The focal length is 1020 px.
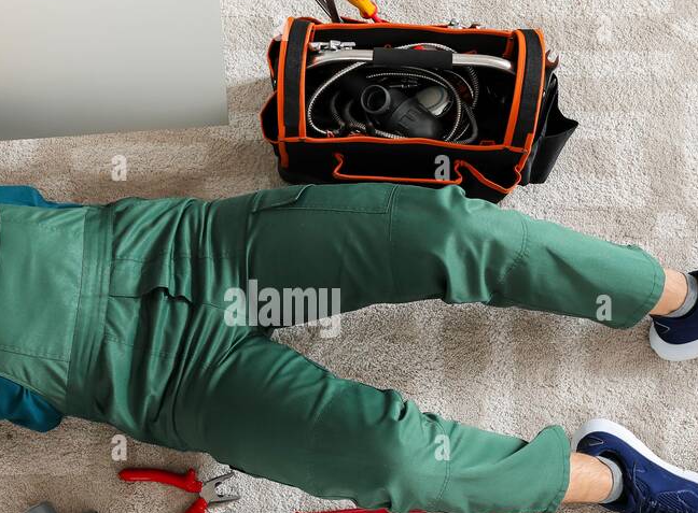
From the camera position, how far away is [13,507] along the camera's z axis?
5.70 feet

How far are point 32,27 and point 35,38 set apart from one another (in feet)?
0.09

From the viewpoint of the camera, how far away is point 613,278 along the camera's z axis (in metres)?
1.59

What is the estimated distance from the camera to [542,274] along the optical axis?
5.04 ft

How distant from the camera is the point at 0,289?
4.55ft

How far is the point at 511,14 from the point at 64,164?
2.85ft

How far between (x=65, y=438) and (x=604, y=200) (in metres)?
1.05

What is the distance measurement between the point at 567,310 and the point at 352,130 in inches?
17.4

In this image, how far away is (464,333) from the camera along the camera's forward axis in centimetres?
182

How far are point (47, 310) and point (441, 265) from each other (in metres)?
0.56

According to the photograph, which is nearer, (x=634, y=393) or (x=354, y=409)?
(x=354, y=409)

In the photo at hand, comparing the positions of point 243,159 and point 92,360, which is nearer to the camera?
point 92,360

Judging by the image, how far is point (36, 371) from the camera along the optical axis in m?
1.41

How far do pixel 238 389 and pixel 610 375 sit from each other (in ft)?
2.38

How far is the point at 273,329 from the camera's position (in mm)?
1610

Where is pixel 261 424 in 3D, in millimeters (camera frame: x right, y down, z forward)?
(-122, 234, 1408)

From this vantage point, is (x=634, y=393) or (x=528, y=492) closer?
(x=528, y=492)

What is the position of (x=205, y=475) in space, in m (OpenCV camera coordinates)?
(-0.25, 0.38, 1.74)

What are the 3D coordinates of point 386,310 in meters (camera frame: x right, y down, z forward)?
(0.07, 0.10, 1.83)

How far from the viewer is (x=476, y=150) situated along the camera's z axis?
1647 mm

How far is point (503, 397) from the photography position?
179 cm
